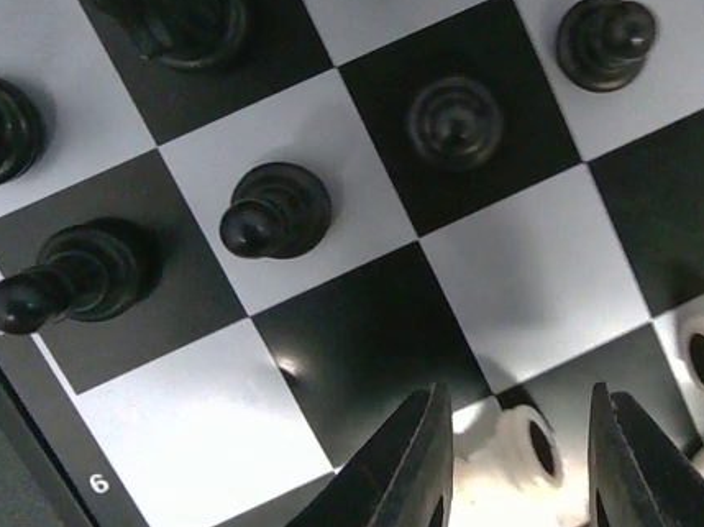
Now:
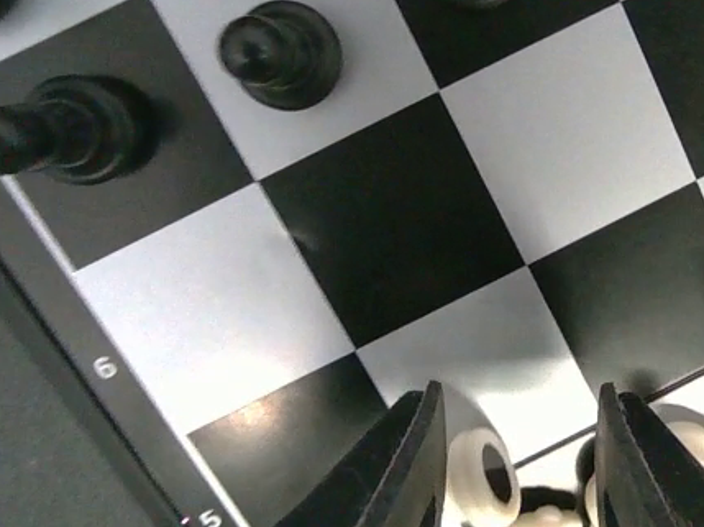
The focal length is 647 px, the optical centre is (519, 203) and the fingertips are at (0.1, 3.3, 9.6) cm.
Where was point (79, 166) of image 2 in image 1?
[88, 310]
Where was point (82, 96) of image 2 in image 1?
[92, 246]
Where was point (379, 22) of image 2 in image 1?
[366, 178]
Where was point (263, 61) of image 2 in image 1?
[259, 239]
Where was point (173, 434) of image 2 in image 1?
out of view
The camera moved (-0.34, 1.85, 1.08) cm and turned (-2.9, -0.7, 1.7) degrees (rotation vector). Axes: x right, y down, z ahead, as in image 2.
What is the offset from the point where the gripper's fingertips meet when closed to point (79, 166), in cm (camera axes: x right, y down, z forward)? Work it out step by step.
In image 1: (88, 310)
Lens distortion: small
With the camera's turn undone = (88, 310) rotated by (2.9, 0.7, -1.7) degrees = (105, 288)
Disparity in y = 288 - 166 = 122 px
Pixels from centre = 288 - 203 = 85 px
Depth = (focal length × move down - pixels from centre × move ahead) / disparity = (647 × 1.85 - 85 × 1.08) / 122 = (1196.95 - 91.8) / 122 = 1105.15 / 122 = 9.1 cm
Right of the camera = (x - centre x) × depth / focal length = (79 - 519) × 9.1 / 647 = -6.2 cm
Down from the camera = (y - centre y) × depth / focal length = (166 - 203) × 9.1 / 647 = -0.5 cm
From the fingertips = (right, down, depth) - fingertips = (-6.2, -0.5, 9.1) - (0.1, 3.3, 9.6) = (-6.3, -3.8, -0.5) cm
Is that point where the fingertips would close? no
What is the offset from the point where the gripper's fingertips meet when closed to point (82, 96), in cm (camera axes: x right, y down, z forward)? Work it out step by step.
In image 1: (92, 246)
Lens distortion: small
With the camera's turn undone = (92, 246) rotated by (2.9, 0.7, -1.7) degrees = (105, 225)
Disparity in y = 225 - 96 = 129 px
Pixels from centre = 225 - 203 = 22 px
Depth = (focal length × move down - pixels from centre × move ahead) / disparity = (647 × 1.85 - 22 × 1.08) / 129 = (1196.95 - 23.76) / 129 = 1173.19 / 129 = 9.1 cm
Right of the camera = (x - centre x) × depth / focal length = (82 - 519) × 9.1 / 647 = -6.1 cm
Down from the camera = (y - centre y) × depth / focal length = (96 - 203) × 9.1 / 647 = -1.5 cm
From the fingertips = (right, down, depth) - fingertips = (-6.1, -1.5, 9.1) - (0.1, 3.3, 9.6) = (-6.2, -4.8, -0.5) cm
Is that point where the fingertips would close? no
